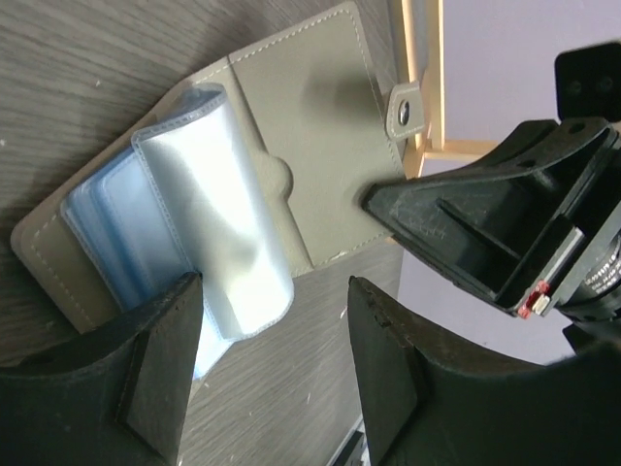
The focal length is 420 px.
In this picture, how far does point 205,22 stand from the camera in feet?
0.504

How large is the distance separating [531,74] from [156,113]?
0.619 metres

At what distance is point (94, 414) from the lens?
62 mm

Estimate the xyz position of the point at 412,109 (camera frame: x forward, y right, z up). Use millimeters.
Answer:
(168, 40, 49)

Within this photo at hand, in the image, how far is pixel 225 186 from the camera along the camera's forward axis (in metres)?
0.131

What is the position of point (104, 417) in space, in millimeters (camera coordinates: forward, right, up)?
(66, -34, -30)

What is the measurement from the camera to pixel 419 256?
0.209m

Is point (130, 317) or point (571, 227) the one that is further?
point (571, 227)

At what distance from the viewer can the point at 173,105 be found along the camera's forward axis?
0.434 feet

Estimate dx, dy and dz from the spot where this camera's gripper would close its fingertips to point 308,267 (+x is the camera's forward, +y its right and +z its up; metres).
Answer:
(0.050, 0.012, 0.003)

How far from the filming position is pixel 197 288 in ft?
0.457

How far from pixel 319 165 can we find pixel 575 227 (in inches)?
4.77

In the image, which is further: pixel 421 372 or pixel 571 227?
pixel 571 227

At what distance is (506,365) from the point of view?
69 millimetres

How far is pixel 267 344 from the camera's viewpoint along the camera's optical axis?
24.0 centimetres

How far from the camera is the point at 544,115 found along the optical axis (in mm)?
604

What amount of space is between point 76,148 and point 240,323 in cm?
7.9

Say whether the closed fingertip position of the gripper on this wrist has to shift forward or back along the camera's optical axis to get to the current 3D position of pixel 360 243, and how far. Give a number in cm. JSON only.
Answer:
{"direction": "forward", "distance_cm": 5.2}

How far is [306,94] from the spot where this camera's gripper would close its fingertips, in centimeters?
7.8

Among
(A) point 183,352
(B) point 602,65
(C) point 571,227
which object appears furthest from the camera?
(B) point 602,65

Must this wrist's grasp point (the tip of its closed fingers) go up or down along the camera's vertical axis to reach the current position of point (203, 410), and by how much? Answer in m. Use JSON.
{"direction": "down", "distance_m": 0.062}

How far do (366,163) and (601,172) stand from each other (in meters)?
0.114

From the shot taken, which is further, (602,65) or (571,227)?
(602,65)

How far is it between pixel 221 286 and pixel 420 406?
85mm

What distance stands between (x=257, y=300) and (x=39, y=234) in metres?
0.074

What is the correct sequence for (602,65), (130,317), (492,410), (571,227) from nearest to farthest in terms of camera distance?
1. (492,410)
2. (130,317)
3. (571,227)
4. (602,65)

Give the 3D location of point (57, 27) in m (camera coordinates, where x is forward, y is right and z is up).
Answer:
(0.101, -0.064, 0.052)
